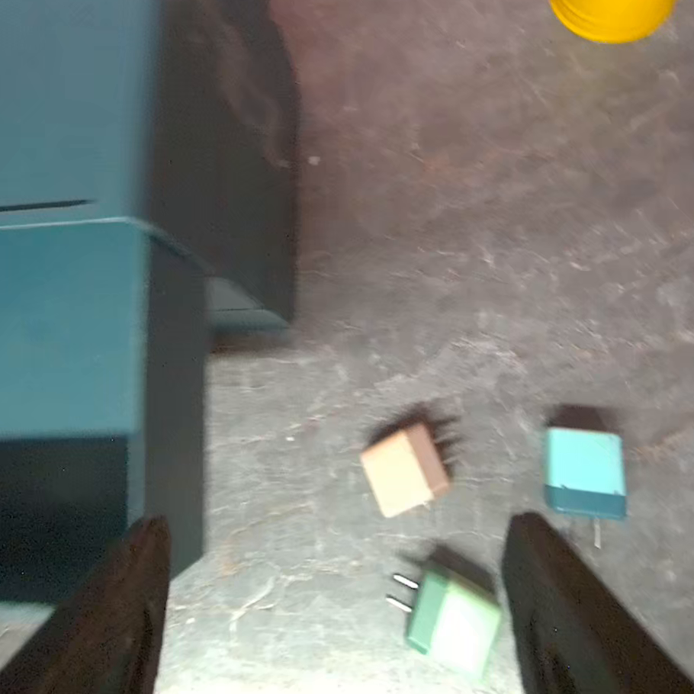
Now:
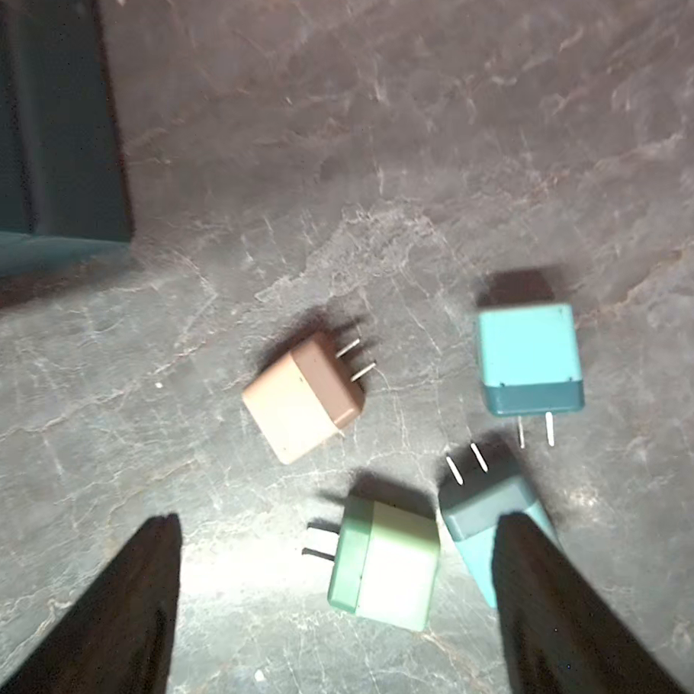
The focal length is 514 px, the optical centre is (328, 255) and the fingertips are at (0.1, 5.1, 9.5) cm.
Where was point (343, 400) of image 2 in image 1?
[439, 475]
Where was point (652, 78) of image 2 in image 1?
[689, 285]
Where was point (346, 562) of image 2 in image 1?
[423, 612]
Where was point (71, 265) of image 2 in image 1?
[241, 334]
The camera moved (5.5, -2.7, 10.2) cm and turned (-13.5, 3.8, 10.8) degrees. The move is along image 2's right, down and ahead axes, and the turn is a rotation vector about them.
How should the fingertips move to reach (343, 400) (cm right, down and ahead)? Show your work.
Same point in image 1: (439, 475)
Lens distortion: small
Without the rotation = (439, 475) rotated by (13.5, -3.8, -10.8) degrees = (423, 322)
Disparity in x = 423 - 343 = 80 px
Pixels from centre = 423 - 328 = 95 px
Depth = (focal length * move right - pixels from centre * move ahead) / disparity = (514 * 5.5 - 95 * 10.2) / 80 = (2827 - 969) / 80 = 1858 / 80 = 23.2 cm
Right of the camera: about 0.7 cm
Down from the camera: about 6.1 cm
From the fingertips = (right, down, depth) - fingertips = (0.7, 6.1, 23.2) - (0.1, 5.1, 9.5) = (0.6, 1.0, 13.7) cm
Between the fingers? no
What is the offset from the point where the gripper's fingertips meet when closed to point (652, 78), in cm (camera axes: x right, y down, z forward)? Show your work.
Same point in image 1: (689, 285)
Lens distortion: small, but non-square pixels can throw off triangulation
Estimated depth: about 24.5 cm
Right of the camera: about 15.5 cm
Down from the camera: about -7.9 cm
From the fingertips = (right, down, depth) - fingertips = (15.5, -7.9, 24.5) - (0.1, 5.1, 9.5) = (15.4, -13.0, 15.0) cm
Between the fingers? no
